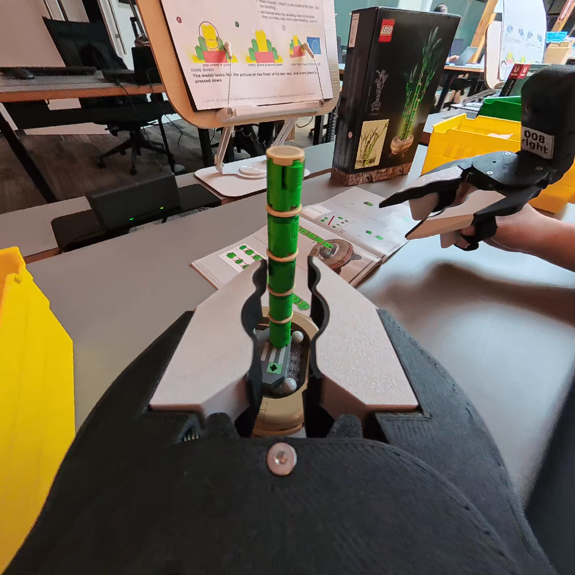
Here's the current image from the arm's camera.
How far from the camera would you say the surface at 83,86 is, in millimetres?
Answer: 1138 mm
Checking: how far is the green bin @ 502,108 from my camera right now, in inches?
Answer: 26.7 in
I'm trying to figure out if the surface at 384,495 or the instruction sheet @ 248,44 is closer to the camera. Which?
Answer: the surface at 384,495
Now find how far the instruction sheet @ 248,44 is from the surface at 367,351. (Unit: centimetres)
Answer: 50.4 cm
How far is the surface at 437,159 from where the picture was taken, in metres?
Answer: 0.556 m
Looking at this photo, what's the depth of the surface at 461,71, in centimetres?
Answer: 325.3 cm
